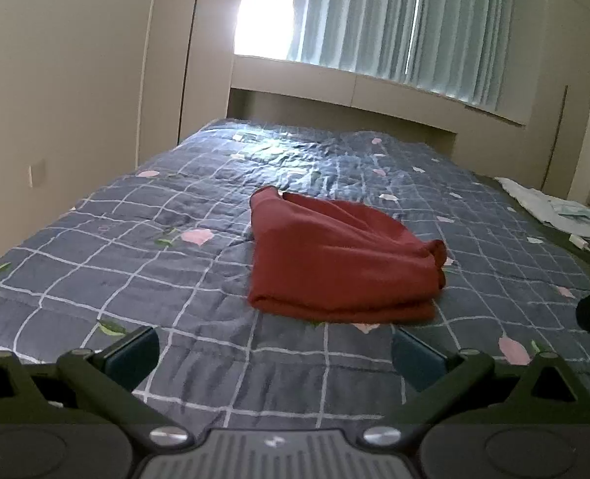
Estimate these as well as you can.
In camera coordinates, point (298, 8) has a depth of 214.3 cm.
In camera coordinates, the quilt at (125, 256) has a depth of 39.4 cm.
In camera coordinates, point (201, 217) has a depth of 52.9 cm.
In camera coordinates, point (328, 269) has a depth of 37.2 cm.
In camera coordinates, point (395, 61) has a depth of 225.1 cm.
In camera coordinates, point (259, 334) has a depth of 31.8 cm.
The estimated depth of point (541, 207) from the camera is 115.4 cm.
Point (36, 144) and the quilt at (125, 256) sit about 117.1 cm from each other.
